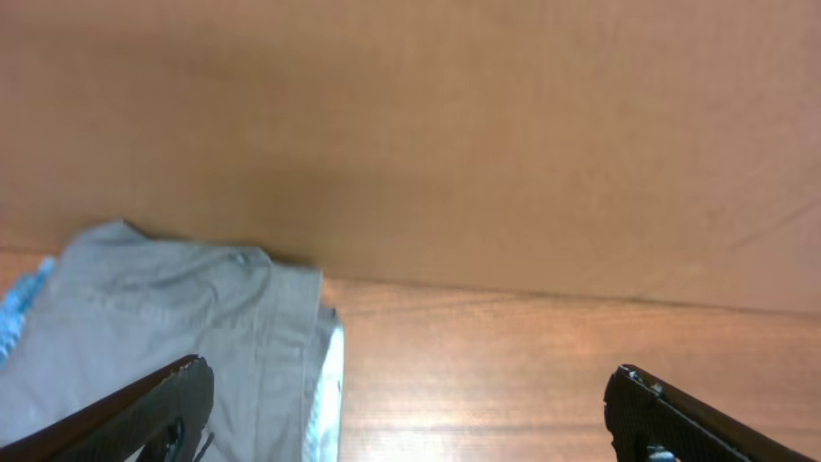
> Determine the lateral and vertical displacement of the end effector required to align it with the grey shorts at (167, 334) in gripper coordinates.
8.6 in left, then 6.7 in down.
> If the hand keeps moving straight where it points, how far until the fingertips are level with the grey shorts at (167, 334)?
About 8.6 in.
